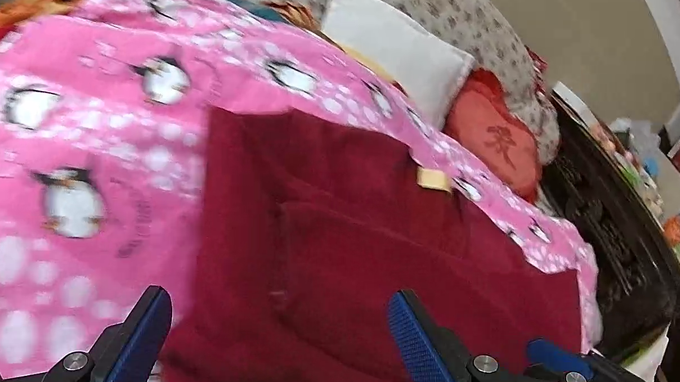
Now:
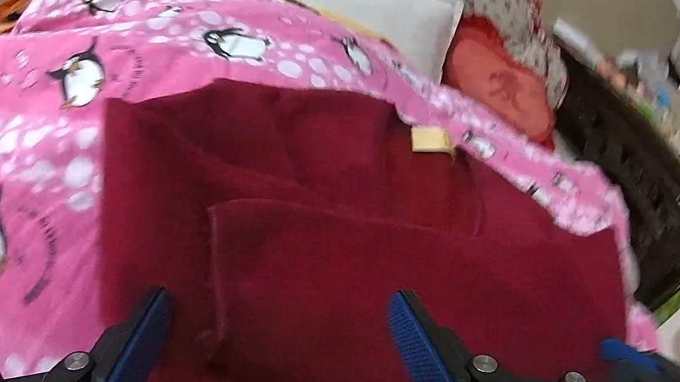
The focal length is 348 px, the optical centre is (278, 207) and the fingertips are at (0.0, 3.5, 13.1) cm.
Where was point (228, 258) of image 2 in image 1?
[294, 243]
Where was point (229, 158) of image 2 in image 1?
[293, 171]
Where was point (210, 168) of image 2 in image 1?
[280, 176]
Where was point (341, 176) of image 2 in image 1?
[367, 197]
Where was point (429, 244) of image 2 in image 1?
[426, 257]
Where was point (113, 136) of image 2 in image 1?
[216, 139]
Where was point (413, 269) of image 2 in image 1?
[414, 273]
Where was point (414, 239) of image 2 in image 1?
[418, 253]
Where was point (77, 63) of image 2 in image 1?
[163, 66]
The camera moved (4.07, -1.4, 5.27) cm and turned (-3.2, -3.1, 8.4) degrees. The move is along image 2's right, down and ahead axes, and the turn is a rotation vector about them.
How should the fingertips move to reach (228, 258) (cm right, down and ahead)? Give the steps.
Match in image 1: (294, 243)
Lens distortion: small
Corrected for the turn = (294, 243) rotated by (3.2, 3.1, -8.4) degrees = (316, 220)
Parallax in x = 316 − 228 = 88 px
Pixels from centre = 316 − 278 = 38 px
Depth = (focal length × move right − pixels from centre × move ahead) / parallax = (348 × 4.07 − 38 × 5.27) / 88 = (1416.36 − 200.26) / 88 = 1216.1 / 88 = 13.8 cm
Right of the camera = (x − centre x) × depth / focal length = (228 − 278) × 13.8 / 348 = -2.0 cm
Down from the camera = (y − centre y) × depth / focal length = (258 − 207) × 13.8 / 348 = 2.0 cm
From the fingertips = (right, down, depth) − fingertips = (-2.0, 2.0, 13.8) − (0.0, 3.5, 13.1) = (-2.0, -1.5, 0.7) cm
Is that point where the fingertips would close? maybe
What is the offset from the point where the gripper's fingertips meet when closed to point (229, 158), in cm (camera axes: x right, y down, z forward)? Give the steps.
Match in image 1: (293, 171)
Lens distortion: small
Corrected for the turn = (293, 171) rotated by (3.2, 3.1, -8.4) degrees = (305, 148)
Parallax in x = 305 − 229 = 76 px
Pixels from centre = 305 − 278 = 27 px
Depth = (focal length × move right − pixels from centre × move ahead) / parallax = (348 × 4.07 − 27 × 5.27) / 76 = (1416.36 − 142.29) / 76 = 1274.07 / 76 = 16.8 cm
Right of the camera = (x − centre x) × depth / focal length = (229 − 278) × 16.8 / 348 = -2.4 cm
Down from the camera = (y − centre y) × depth / focal length = (158 − 207) × 16.8 / 348 = -2.4 cm
From the fingertips = (right, down, depth) − fingertips = (-2.4, -2.4, 16.8) − (0.0, 3.5, 13.1) = (-2.4, -5.9, 3.7) cm
Is that point where the fingertips would close? no
